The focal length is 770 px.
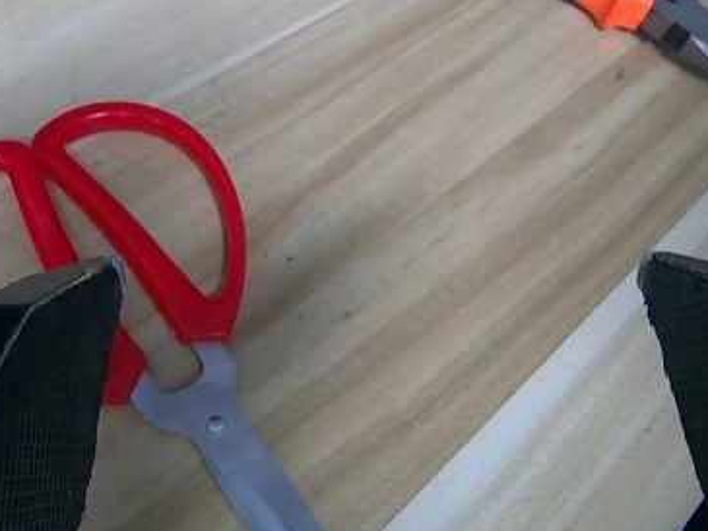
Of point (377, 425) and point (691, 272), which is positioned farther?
point (377, 425)

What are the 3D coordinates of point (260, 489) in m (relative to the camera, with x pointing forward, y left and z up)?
(0.183, 0.022, -0.053)

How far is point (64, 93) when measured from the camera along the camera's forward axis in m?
0.230

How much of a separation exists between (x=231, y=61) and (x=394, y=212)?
0.249 feet

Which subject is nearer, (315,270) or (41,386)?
(41,386)

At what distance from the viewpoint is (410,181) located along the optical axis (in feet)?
0.787

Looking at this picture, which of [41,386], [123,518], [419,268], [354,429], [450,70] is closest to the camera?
[41,386]

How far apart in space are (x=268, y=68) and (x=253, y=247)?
0.069 m

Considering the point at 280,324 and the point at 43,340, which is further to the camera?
the point at 280,324

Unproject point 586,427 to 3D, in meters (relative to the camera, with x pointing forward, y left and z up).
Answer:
(0.212, -0.062, -0.043)

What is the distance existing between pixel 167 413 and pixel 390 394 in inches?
2.27

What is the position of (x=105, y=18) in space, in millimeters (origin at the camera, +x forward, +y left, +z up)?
(248, 83, 83)

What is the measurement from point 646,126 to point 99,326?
232 millimetres

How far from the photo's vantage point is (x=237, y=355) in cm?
20.1

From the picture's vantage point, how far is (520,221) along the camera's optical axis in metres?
0.241

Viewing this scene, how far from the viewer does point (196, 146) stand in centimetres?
22.2

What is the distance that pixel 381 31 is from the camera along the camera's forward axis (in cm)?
27.0

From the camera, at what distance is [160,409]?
18.6 cm

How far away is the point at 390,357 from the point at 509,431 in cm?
3.6

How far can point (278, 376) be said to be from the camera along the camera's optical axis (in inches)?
7.87

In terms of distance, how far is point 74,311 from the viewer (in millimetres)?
86

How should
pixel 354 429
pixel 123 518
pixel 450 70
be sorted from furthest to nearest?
pixel 450 70
pixel 354 429
pixel 123 518
